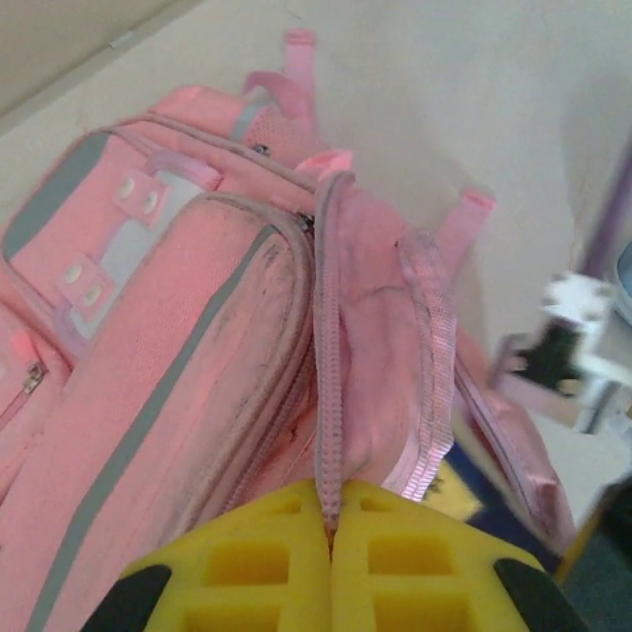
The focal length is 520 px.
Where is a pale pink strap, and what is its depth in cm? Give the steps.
Position in the image: (460, 229)
Endpoints: (444, 221), (474, 238)
Size in pixels = sqrt((474 - 444)^2 + (238 - 221)^2) = 34 px
Physical size ≈ 2.6 cm
Distance = focal length * physical size / size in pixels = 520 * 2.6 / 34 = 39.8 cm
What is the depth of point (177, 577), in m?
0.062
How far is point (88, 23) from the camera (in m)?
0.471
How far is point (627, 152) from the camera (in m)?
0.413
